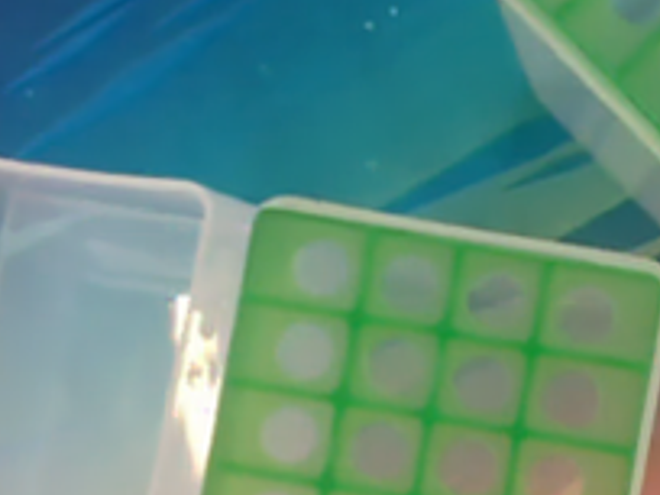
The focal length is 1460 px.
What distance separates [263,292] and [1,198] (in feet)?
0.572

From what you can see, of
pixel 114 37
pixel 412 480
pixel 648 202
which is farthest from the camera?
pixel 114 37

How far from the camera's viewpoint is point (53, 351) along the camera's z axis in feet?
1.441

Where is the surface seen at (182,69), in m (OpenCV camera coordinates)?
(-0.042, -0.052, 0.440)

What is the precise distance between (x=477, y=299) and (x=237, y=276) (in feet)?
0.157

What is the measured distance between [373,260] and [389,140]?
0.466 ft

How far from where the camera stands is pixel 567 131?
420 mm

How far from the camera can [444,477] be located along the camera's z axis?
286 mm

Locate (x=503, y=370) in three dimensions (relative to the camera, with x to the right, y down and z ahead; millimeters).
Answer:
(34, 24, 286)

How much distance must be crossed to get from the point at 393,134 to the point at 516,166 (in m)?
0.037

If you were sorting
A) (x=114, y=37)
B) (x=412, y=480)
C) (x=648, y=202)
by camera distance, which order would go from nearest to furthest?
(x=412, y=480) → (x=648, y=202) → (x=114, y=37)

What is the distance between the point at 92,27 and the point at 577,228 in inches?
6.06

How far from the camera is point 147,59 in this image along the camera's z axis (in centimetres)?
44.2

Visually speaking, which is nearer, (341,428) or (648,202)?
(341,428)

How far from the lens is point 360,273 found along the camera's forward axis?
0.291 metres

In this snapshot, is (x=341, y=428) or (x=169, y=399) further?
(x=169, y=399)

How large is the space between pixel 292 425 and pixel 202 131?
166mm

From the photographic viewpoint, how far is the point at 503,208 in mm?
421

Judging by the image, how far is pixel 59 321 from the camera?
440 mm

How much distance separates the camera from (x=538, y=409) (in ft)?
0.933

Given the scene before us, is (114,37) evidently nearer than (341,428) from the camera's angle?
No

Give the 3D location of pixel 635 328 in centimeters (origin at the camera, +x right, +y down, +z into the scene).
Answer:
(6.0, 1.6, 28.3)

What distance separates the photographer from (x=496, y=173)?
0.422 meters
